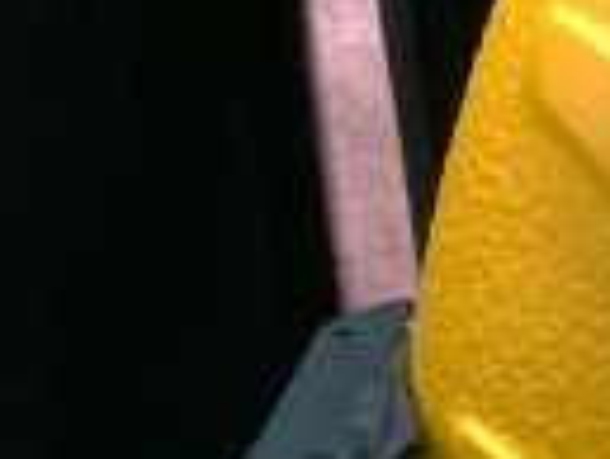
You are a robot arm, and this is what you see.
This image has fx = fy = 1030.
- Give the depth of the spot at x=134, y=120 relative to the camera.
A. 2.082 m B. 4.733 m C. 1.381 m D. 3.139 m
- C
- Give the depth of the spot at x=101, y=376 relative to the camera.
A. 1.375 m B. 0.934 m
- A
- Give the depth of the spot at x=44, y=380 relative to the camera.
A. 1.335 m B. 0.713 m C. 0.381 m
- A
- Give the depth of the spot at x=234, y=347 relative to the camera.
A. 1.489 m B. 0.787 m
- A
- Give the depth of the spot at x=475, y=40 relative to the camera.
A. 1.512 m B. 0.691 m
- A
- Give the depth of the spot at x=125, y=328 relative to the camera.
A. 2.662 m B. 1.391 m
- B
